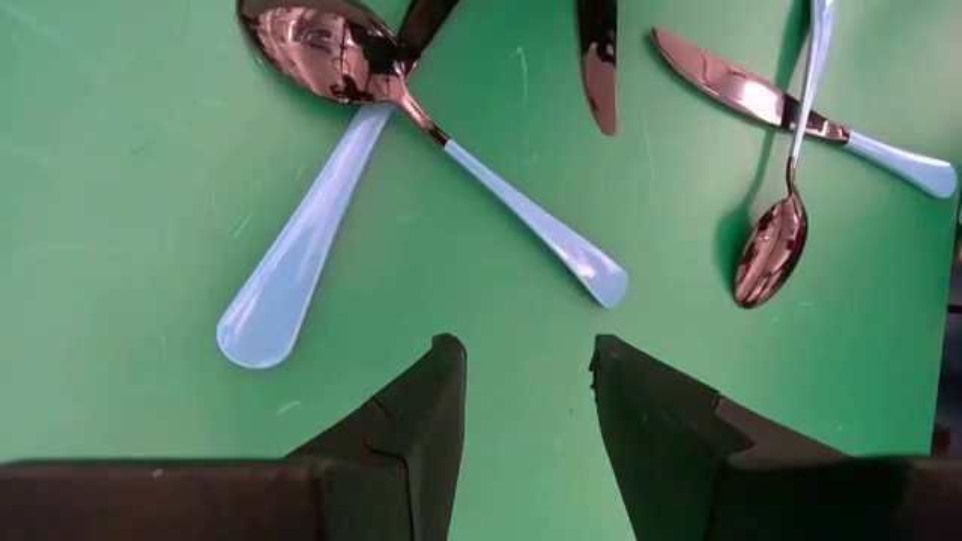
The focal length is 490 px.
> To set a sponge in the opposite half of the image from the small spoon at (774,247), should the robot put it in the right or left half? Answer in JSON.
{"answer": "left"}
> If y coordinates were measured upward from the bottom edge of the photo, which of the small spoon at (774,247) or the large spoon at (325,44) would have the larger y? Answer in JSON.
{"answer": "the large spoon"}
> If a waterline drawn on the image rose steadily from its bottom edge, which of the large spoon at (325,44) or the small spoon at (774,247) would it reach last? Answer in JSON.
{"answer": "the large spoon"}
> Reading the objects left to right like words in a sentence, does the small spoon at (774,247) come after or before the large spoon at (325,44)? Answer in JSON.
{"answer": "after"}
